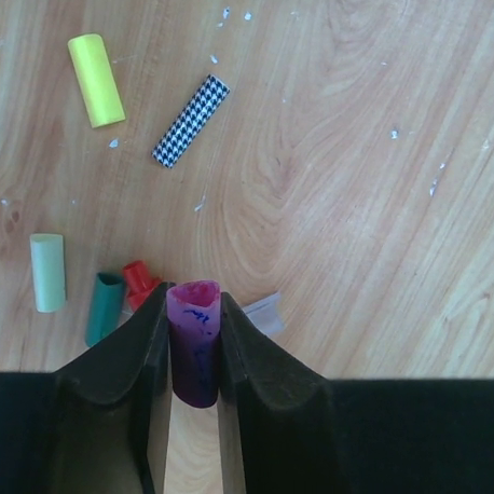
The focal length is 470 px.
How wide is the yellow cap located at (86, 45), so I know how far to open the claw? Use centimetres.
1.2 cm
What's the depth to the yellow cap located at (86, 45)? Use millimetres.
157 mm
